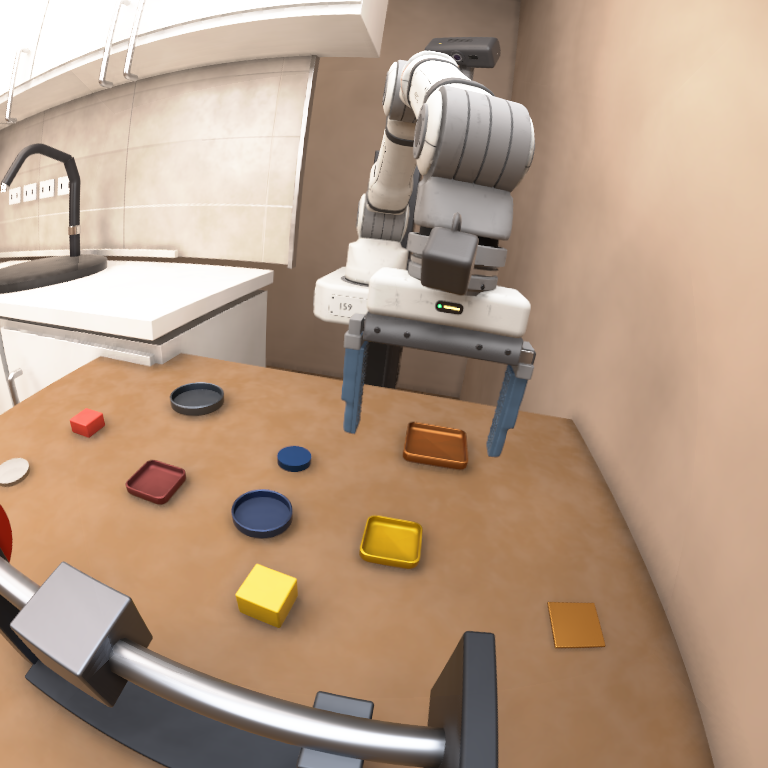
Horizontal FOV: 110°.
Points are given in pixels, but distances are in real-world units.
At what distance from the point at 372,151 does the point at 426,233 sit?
222.5cm

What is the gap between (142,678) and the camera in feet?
0.38

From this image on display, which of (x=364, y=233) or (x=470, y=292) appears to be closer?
(x=470, y=292)

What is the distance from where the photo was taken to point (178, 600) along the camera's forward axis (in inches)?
11.18

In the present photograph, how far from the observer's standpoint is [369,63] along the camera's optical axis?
1.84 metres

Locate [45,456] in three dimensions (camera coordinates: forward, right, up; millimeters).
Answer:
(401, -461, -99)

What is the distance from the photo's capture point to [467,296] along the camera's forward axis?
10.05 inches

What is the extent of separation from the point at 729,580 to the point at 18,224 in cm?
246.4

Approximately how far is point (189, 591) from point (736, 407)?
539 mm

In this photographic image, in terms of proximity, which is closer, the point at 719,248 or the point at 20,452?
the point at 719,248

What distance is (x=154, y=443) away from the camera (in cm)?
48.2

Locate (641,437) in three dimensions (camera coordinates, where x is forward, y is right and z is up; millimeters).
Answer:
(454, 343, -71)

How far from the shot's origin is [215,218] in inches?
45.14

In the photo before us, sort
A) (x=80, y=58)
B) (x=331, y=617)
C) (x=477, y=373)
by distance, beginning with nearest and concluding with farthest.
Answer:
(x=331, y=617) → (x=80, y=58) → (x=477, y=373)

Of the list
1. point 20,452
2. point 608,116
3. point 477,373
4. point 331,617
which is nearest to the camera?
point 331,617

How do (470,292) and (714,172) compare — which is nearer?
(470,292)

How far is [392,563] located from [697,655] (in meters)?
0.33

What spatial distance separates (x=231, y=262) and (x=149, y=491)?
7.838ft

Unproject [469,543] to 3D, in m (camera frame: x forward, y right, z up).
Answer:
(0.403, 0.093, -0.173)

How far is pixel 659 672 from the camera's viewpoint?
241mm

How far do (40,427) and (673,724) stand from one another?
851 mm

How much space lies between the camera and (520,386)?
0.947 feet

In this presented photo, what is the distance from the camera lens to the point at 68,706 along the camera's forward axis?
0.15 m
